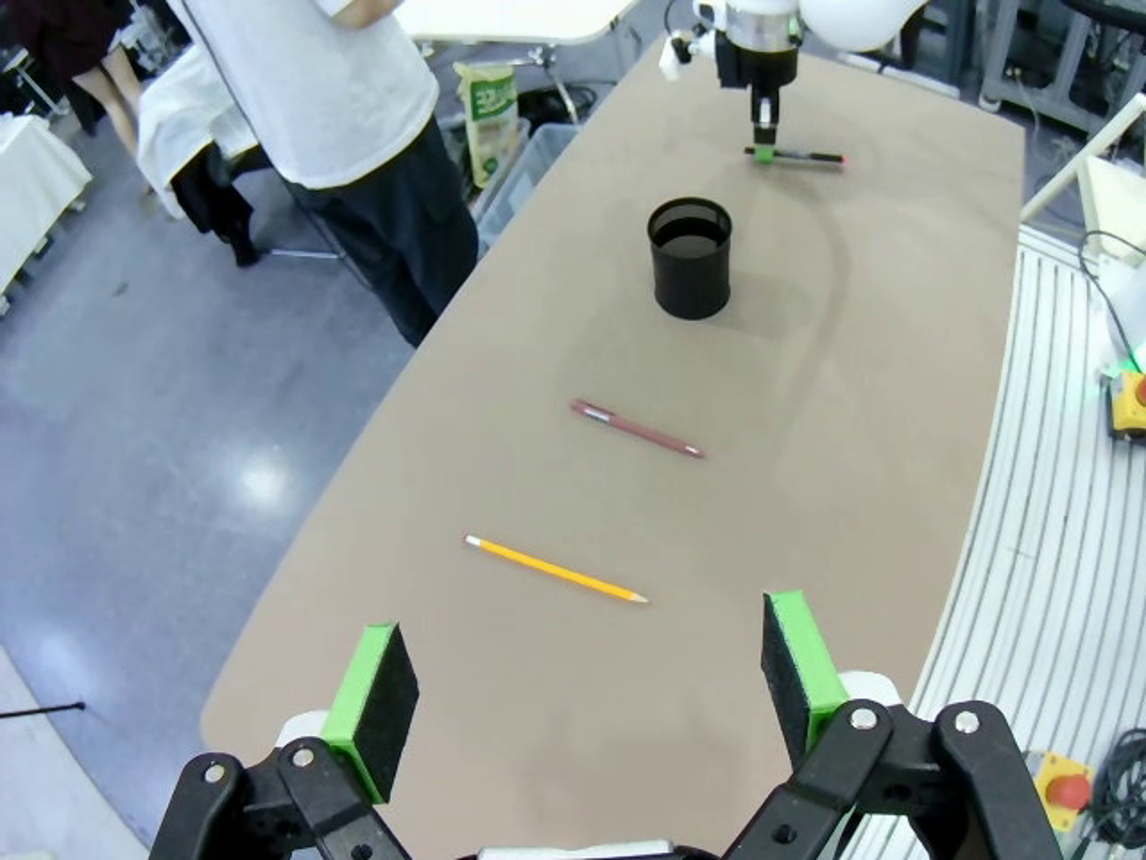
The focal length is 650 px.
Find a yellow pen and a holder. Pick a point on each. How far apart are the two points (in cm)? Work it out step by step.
Yellow pen: at (557, 570), depth ≈ 58.1 cm
Holder: at (690, 257), depth ≈ 58.6 cm
Difference in the image plane ≈ 31.5 cm
Depth difference = 58.6 - 58.1 = 0.5 cm
Total distance = √(difference in the image plane² + depth difference²) = √(31.5² + 0.5²) = 31.5 cm
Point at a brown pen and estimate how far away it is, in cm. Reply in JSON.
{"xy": [636, 430], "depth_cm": 62.7}
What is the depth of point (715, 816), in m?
0.47
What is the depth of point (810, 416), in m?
0.60
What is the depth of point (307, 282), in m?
2.17
